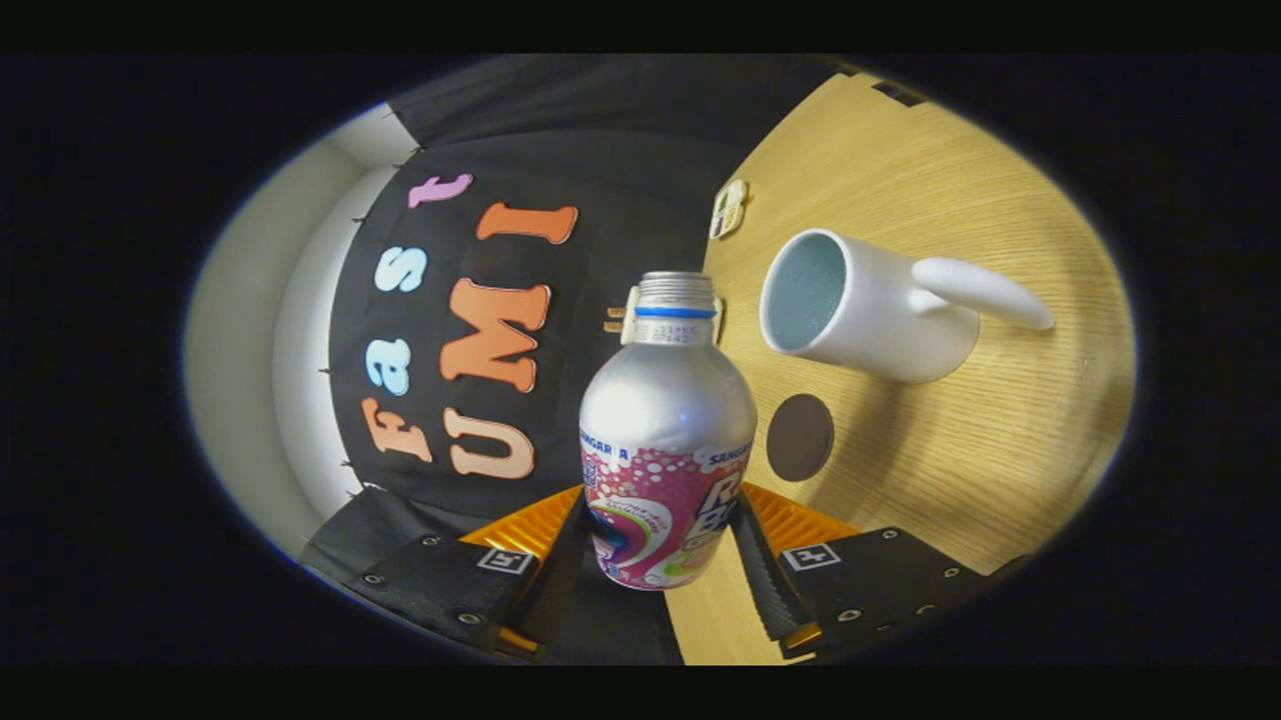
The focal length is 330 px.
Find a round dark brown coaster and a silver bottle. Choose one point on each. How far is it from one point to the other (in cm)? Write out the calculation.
Round dark brown coaster: pixel (800, 437), depth ≈ 26.2 cm
Silver bottle: pixel (669, 420), depth ≈ 9.4 cm
Gap across the image ≈ 13.7 cm
Depth gap = 26.2 - 9.4 = 16.8 cm
Total distance = sqrt(gap across the image^2 + depth gap^2) = sqrt(13.7^2 + 16.8^2) = 21.7 cm
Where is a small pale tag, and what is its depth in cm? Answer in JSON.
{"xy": [728, 208], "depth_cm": 46.5}
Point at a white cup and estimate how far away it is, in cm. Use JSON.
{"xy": [869, 305], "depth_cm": 10.6}
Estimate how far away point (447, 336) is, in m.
0.78
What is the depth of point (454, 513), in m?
1.00
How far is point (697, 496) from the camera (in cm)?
10.2
